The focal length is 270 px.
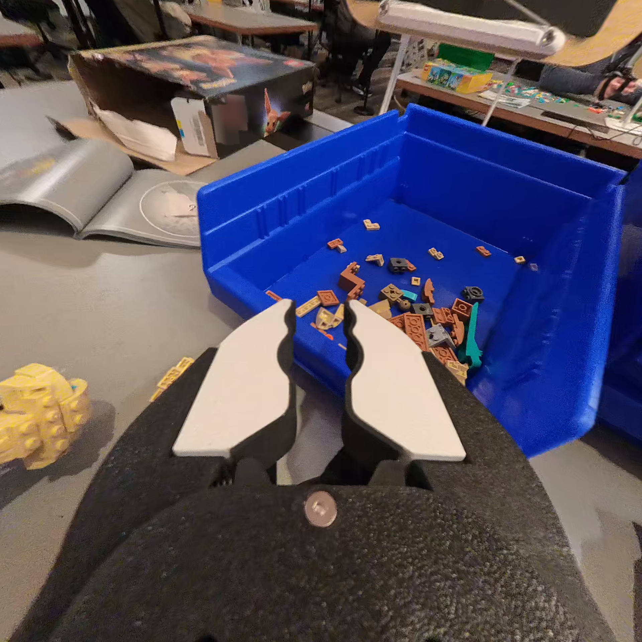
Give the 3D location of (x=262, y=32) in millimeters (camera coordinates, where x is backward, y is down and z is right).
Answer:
(-1720, -1842, -375)

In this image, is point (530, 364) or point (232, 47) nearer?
point (530, 364)

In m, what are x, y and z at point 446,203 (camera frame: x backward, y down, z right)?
(-0.329, -0.144, 0.154)

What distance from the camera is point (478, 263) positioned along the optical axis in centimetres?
30.1

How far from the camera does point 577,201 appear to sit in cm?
25.8

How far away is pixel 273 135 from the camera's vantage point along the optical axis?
468 mm

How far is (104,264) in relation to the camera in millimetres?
256

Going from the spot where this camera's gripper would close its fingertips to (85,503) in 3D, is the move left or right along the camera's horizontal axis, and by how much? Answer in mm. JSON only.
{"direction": "left", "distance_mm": 46}

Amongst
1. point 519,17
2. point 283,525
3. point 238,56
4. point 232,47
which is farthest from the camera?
point 232,47

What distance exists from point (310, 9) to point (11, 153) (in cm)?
432.5

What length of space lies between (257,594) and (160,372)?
0.190 meters

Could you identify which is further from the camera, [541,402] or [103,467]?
[541,402]

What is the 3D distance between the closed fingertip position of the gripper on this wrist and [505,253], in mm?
289

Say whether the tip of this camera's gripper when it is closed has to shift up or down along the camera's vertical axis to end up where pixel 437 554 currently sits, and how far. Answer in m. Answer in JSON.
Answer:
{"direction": "down", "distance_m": 0.047}

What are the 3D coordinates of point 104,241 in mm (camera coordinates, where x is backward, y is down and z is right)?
(-275, -81, -221)

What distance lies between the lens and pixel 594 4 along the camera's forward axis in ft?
0.872

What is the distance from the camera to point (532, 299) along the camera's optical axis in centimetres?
20.8

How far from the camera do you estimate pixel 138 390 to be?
18.8 cm

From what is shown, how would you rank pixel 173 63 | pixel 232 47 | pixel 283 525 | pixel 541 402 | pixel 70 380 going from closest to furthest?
pixel 283 525
pixel 541 402
pixel 70 380
pixel 173 63
pixel 232 47

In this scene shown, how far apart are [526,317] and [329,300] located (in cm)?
15.1

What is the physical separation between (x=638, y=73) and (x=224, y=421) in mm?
1825

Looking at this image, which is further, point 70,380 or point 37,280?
point 37,280

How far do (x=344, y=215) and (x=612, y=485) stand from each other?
0.304 meters

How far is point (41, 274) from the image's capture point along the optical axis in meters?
0.242

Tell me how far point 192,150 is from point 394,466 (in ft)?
1.559

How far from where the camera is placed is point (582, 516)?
0.166 metres

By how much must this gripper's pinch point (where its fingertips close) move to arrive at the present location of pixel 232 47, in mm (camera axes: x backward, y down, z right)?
(-361, -503, -166)
